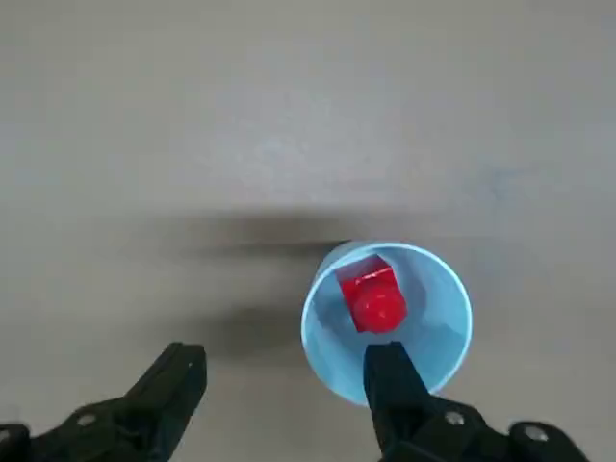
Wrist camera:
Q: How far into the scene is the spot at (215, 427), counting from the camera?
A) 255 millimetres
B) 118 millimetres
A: A) 255 millimetres
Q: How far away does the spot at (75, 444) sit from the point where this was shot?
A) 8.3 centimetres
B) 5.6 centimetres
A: A) 8.3 centimetres
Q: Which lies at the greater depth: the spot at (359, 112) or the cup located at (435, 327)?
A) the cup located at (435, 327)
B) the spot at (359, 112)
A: B) the spot at (359, 112)
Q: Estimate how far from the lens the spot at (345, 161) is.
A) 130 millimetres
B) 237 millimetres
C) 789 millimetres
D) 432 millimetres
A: B) 237 millimetres
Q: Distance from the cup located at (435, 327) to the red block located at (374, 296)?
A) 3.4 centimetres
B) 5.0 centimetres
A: A) 3.4 centimetres
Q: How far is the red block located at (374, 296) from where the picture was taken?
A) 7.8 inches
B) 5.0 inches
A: A) 7.8 inches
